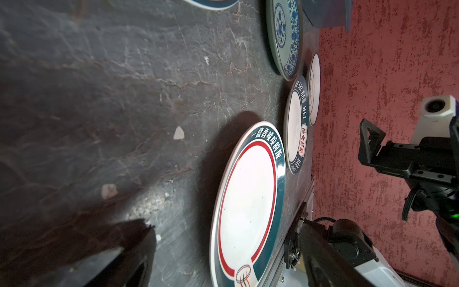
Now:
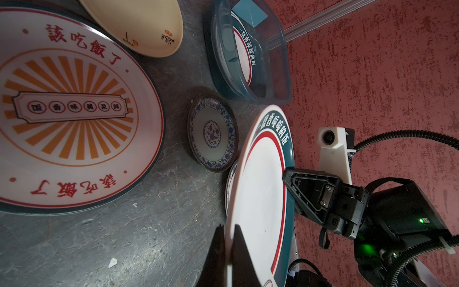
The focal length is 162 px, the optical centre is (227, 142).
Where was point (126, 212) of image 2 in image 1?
[196, 63]
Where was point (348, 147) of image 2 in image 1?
moved
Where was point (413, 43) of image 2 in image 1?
out of view
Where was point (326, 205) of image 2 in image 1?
moved
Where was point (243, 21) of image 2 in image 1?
out of view
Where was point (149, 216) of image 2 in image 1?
[220, 90]
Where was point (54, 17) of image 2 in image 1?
out of view
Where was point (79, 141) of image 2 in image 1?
out of view
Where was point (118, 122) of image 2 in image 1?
out of view
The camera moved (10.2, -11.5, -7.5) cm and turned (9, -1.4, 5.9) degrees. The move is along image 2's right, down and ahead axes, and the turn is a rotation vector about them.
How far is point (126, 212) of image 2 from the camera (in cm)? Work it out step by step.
Match in image 1: (196, 63)
Lens distortion: small, but non-square pixels can throw off triangulation
Depth ≈ 20.2 cm
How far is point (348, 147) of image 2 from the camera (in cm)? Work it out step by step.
Match in image 1: it moved, so can't triangulate
Depth ≈ 24.9 cm
